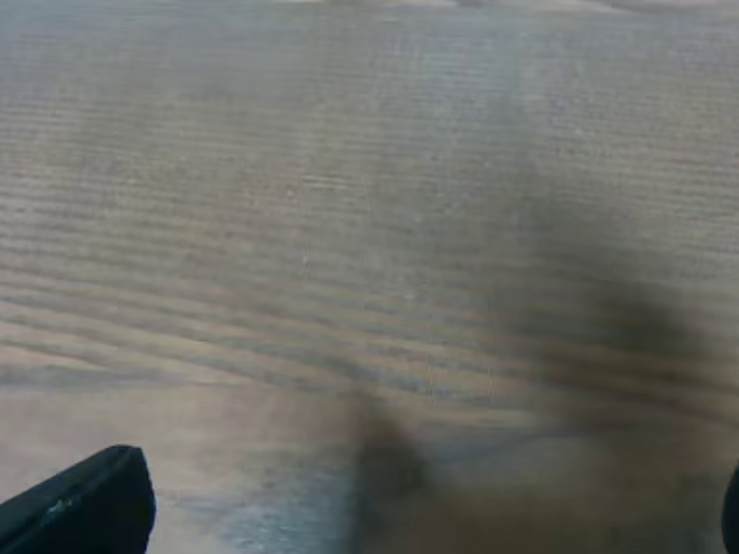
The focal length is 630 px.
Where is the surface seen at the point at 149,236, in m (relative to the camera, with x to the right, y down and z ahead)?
(-0.077, -0.015, 0.230)

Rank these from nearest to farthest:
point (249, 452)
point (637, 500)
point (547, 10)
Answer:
point (637, 500) < point (249, 452) < point (547, 10)

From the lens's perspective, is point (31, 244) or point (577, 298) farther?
point (31, 244)

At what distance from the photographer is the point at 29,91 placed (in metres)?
0.28

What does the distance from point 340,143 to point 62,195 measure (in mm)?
106

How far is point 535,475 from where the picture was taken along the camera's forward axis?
0.563 feet

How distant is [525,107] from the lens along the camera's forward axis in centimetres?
23.7

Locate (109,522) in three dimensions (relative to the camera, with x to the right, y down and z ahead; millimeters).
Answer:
(-35, 33, 90)

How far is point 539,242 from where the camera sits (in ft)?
0.68

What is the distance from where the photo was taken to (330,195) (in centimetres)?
22.8

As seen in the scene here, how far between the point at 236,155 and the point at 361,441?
12.2cm

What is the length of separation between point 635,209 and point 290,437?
0.14m

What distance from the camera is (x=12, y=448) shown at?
0.20 metres

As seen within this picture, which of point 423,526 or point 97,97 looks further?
point 97,97

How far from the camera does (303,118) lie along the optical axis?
249 millimetres

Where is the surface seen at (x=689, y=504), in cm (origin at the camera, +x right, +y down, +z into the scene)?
(8.6, 6.1, 16.2)

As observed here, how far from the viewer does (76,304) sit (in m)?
0.22

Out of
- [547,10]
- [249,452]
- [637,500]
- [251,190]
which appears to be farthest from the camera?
[547,10]

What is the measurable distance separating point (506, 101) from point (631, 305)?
9.6 cm

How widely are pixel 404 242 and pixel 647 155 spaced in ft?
0.31

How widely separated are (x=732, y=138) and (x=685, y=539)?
0.472ft

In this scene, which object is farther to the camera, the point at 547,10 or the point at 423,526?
the point at 547,10

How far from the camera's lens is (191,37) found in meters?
0.28
